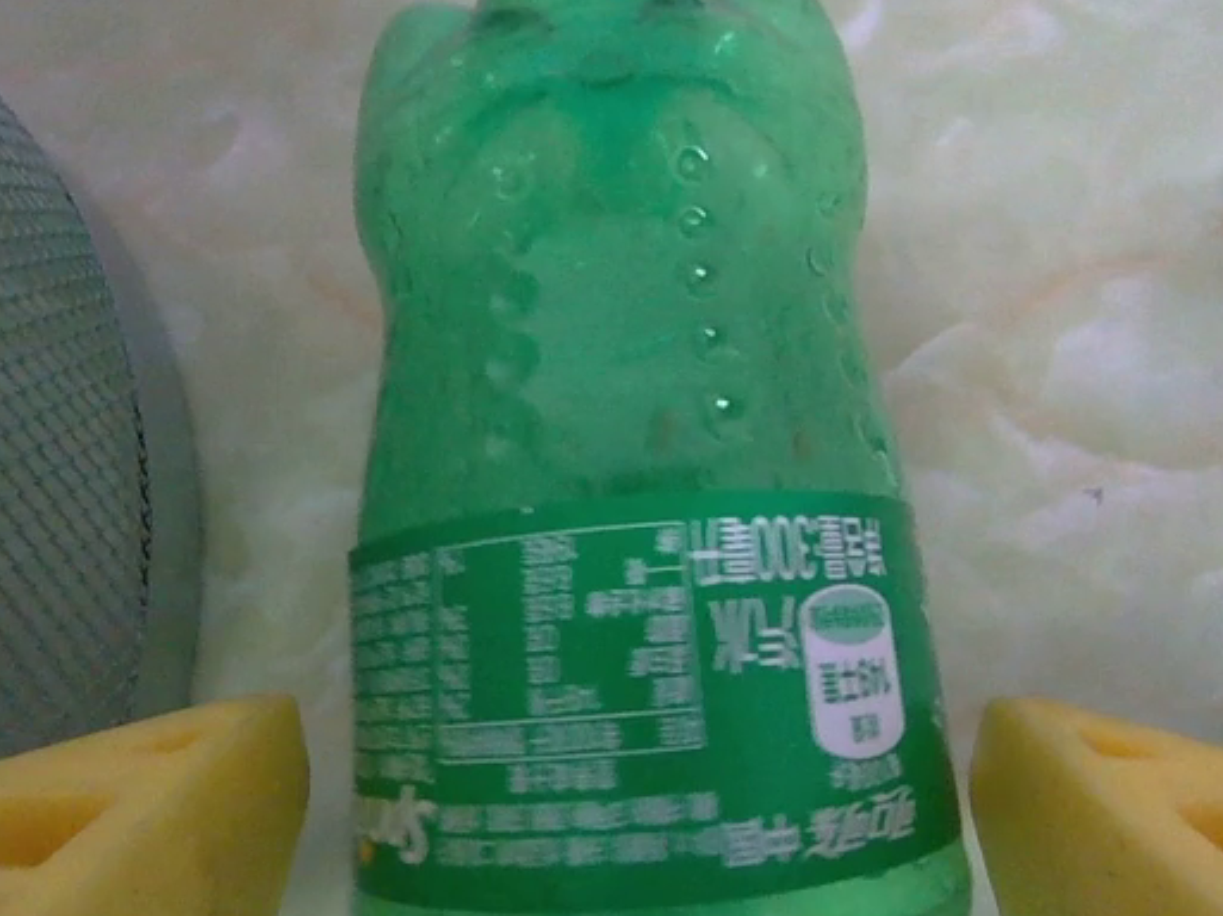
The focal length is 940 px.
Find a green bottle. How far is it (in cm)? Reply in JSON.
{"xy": [649, 709], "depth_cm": 7.4}
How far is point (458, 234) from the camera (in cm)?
9.3
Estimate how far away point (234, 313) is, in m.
0.150
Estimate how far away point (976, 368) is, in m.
0.143
